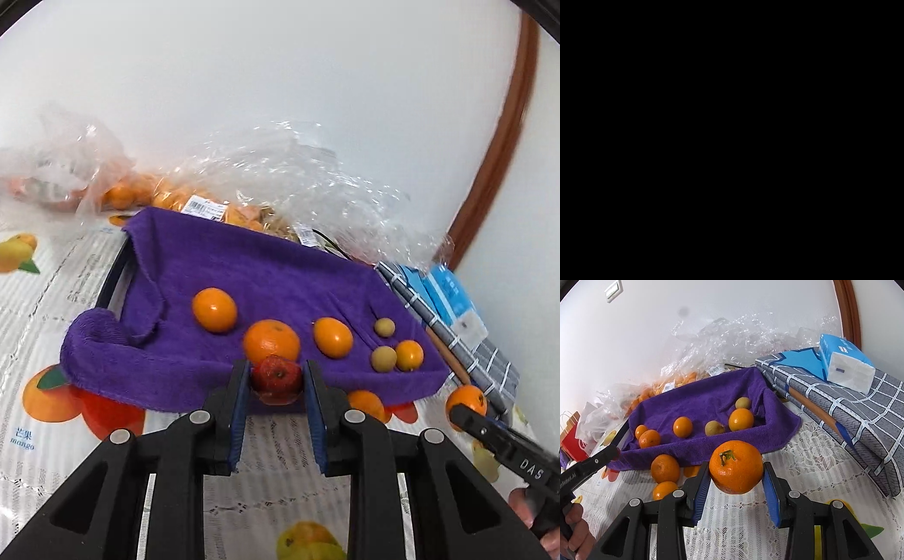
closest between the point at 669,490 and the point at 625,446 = The point at 669,490.
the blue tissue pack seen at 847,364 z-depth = 17.0 centimeters.
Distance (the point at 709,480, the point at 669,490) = 6.8 centimeters.
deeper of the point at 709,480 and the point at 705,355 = The point at 705,355.
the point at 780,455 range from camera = 16.4 centimeters.
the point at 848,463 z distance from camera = 12.2 centimeters.
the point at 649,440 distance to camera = 21.7 centimeters.
